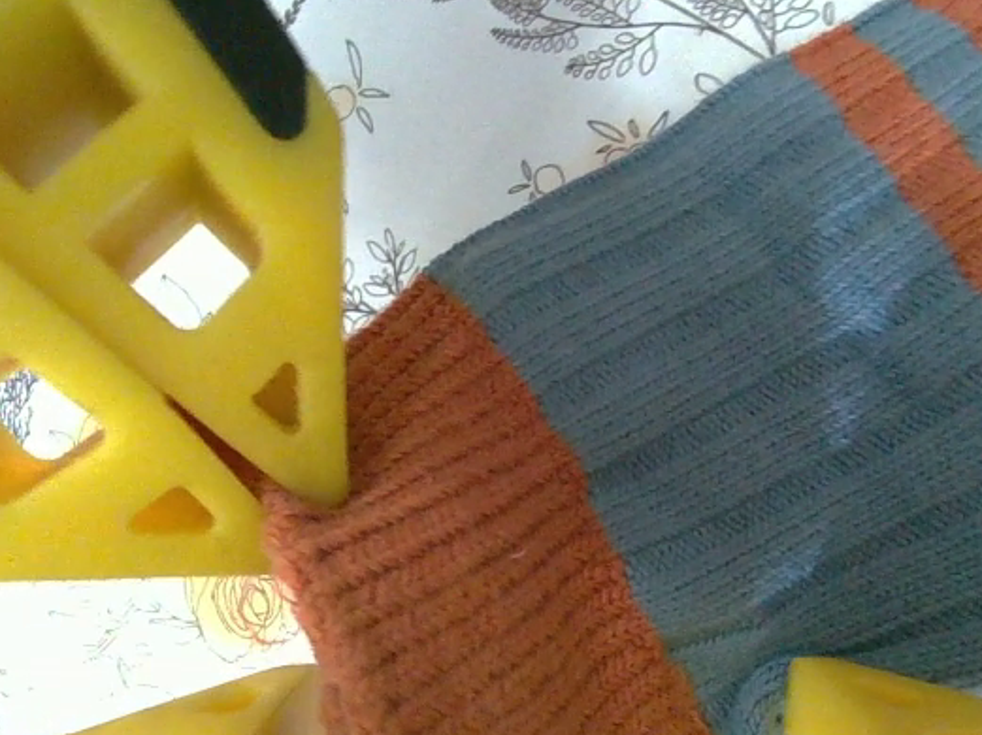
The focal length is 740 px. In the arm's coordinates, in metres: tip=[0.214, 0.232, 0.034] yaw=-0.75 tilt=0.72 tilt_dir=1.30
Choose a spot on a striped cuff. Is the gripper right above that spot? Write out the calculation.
Striped cuff: pixel (515, 722)
Where the gripper would land: (557, 696)
Offset right in the image ≈ 0.004 m
Offset up in the image ≈ 0.001 m
Image right, in the arm's axes = (cos(yaw), sin(yaw)) = (cos(-0.75), sin(-0.75)) = (0.732, -0.682)
Image up, in the arm's axes = (-sin(yaw), cos(yaw)) = (0.682, 0.732)
Move = offset right × image right + offset up × image up = 0.004 × (0.732, -0.682) + 0.001 × (0.682, 0.732) = (0.004, -0.002) m
New position = tip + move = (0.214, 0.232) + (0.004, -0.002) = (0.218, 0.230) m
Length of the move = √(0.004² + (-0.002)²) = 0.004 m
Lined up (within 0.02 m)? 0.004 < 0.02, so yes
